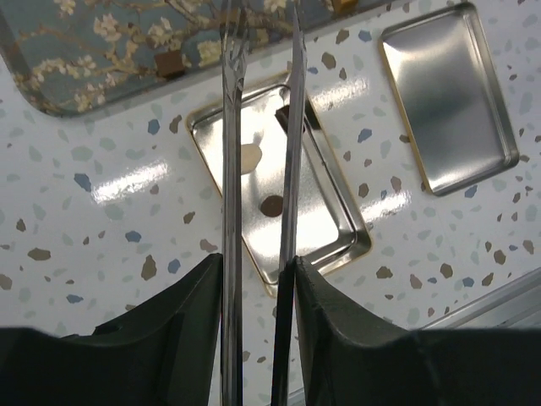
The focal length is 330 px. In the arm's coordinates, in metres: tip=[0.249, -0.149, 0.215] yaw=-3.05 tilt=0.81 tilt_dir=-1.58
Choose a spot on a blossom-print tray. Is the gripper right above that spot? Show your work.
Blossom-print tray: at (78, 55)
Spot straight below the gripper: (245, 222)
Offset right in the picture: about -0.163 m
Offset up in the picture: about 0.164 m
Picture right, in the arm's axes = (cos(yaw), sin(yaw)) = (cos(-3.05), sin(-3.05)) = (-0.996, -0.091)
Picture up, in the arm's axes = (-sin(yaw), cos(yaw)) = (0.091, -0.996)
Move = offset right * picture right + offset up * picture up = -0.163 * (-0.996, -0.091) + 0.164 * (0.091, -0.996) = (0.177, -0.149) m
Goal = tip + move = (0.249, -0.149) + (0.177, -0.149) = (0.426, -0.298) m
Length of the move = sqrt(0.177^2 + (-0.149)^2) = 0.231 m
Lined up (within 0.02 m)? 0.231 >= 0.02, so no
